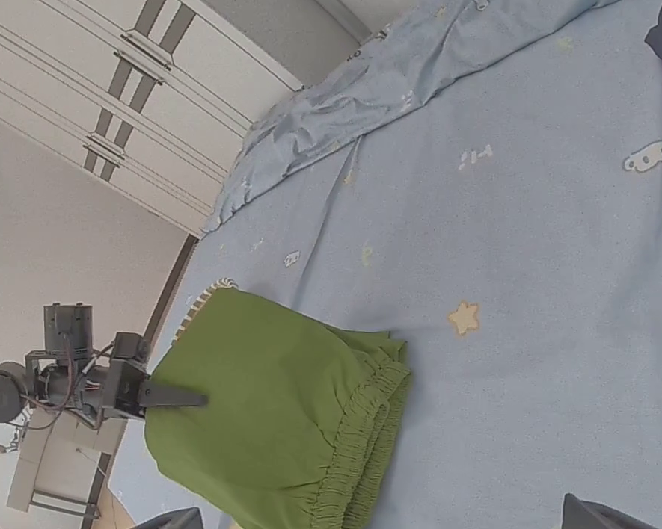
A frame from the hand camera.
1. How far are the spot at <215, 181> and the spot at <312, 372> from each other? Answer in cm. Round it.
Approximately 193 centimeters.
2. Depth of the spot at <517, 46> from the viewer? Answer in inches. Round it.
That's 22 inches.
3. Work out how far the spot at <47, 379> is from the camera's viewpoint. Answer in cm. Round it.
39 centimeters, roughly.
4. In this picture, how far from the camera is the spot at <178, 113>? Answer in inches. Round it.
The depth is 67 inches.
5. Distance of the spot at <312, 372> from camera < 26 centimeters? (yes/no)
no
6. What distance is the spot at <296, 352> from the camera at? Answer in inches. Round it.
It's about 15 inches away.
